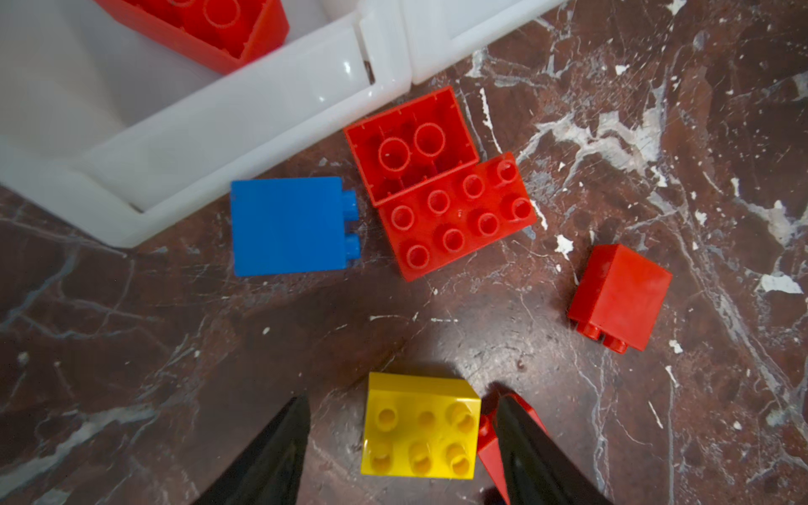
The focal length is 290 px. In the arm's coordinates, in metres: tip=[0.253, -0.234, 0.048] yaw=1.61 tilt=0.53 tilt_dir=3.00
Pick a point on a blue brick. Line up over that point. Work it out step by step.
Blue brick: at (288, 225)
Where the gripper would land: (393, 380)
Offset right in the picture ~ -0.039 m
Offset up in the picture ~ 0.060 m
Picture right, in the arm's axes = (cos(yaw), sin(yaw)) = (cos(1.61), sin(1.61)) = (-0.039, 0.999)
Picture up, in the arm's axes = (-sin(yaw), cos(yaw)) = (-0.999, -0.039)
Move = offset right * picture right + offset up * picture up = -0.039 * (-0.039, 0.999) + 0.060 * (-0.999, -0.039) = (-0.058, -0.041) m
Target = tip + move = (0.253, -0.234) + (-0.058, -0.041) = (0.195, -0.275) m
Length of the move = sqrt((-0.058)**2 + (-0.041)**2) = 0.071 m
Lined up to begin with (within 0.02 m)? 0.071 >= 0.02, so no
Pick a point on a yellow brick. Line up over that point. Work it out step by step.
Yellow brick: at (420, 426)
Where the gripper would land: (393, 380)
Offset right in the picture ~ 0.010 m
Offset up in the picture ~ -0.016 m
Picture right, in the arm's axes = (cos(yaw), sin(yaw)) = (cos(1.61), sin(1.61)) = (-0.039, 0.999)
Picture up, in the arm's axes = (-sin(yaw), cos(yaw)) = (-0.999, -0.039)
Move = offset right * picture right + offset up * picture up = 0.010 * (-0.039, 0.999) + (-0.016) * (-0.999, -0.039) = (0.016, 0.011) m
Target = tip + move = (0.253, -0.234) + (0.016, 0.011) = (0.269, -0.223) m
Length of the move = sqrt(0.016**2 + 0.011**2) = 0.019 m
Lined up to begin with (within 0.02 m)? 0.019 < 0.02, so yes
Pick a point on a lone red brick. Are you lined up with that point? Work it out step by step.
Lone red brick: at (619, 293)
Where the gripper would land: (393, 380)
Offset right in the picture ~ 0.105 m
Offset up in the picture ~ 0.033 m
Picture right, in the arm's axes = (cos(yaw), sin(yaw)) = (cos(1.61), sin(1.61)) = (-0.039, 0.999)
Picture up, in the arm's axes = (-sin(yaw), cos(yaw)) = (-0.999, -0.039)
Move = offset right * picture right + offset up * picture up = 0.105 * (-0.039, 0.999) + 0.033 * (-0.999, -0.039) = (-0.037, 0.104) m
Target = tip + move = (0.253, -0.234) + (-0.037, 0.104) = (0.216, -0.130) m
Length of the move = sqrt((-0.037)**2 + 0.104**2) = 0.110 m
Lined up (within 0.02 m)? 0.110 >= 0.02, so no
